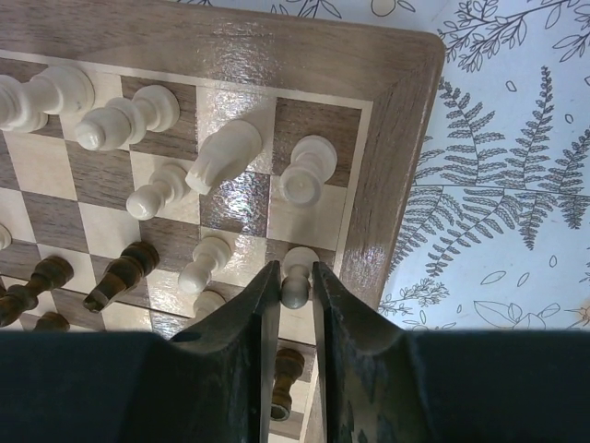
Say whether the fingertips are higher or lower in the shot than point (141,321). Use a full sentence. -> In the shot, the fingertips appear higher than point (141,321).
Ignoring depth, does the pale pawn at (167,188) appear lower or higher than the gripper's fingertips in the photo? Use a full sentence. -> The pale pawn at (167,188) is higher in the photo.
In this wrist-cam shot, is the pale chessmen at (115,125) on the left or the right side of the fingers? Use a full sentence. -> Compared with the jaws, the pale chessmen at (115,125) is off to the left.
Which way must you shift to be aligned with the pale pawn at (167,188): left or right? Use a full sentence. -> To line up with the pale pawn at (167,188), the gripper must shift left.
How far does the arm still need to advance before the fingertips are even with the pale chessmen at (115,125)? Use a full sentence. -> Depth-wise, along the approach, the pale chessmen at (115,125) lies in front of the fingers by 0.4 in.
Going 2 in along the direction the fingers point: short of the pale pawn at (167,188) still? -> no
